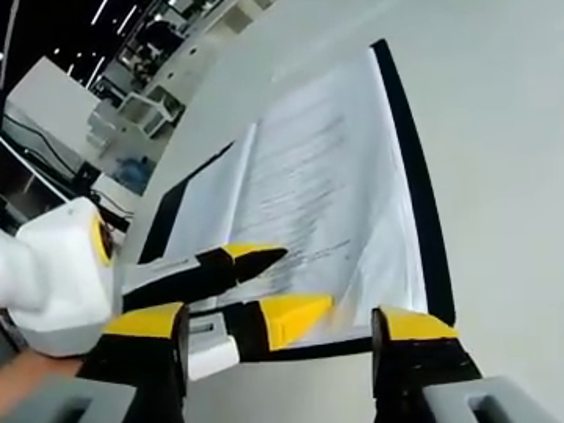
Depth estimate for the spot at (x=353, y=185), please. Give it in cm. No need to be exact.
24 centimeters
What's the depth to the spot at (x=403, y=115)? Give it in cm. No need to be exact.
25 centimeters
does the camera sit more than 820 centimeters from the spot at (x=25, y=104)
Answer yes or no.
no
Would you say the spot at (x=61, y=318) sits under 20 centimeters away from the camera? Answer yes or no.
yes
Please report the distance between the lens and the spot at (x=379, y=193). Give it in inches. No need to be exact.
8 inches
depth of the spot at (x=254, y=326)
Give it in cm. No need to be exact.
18 centimeters
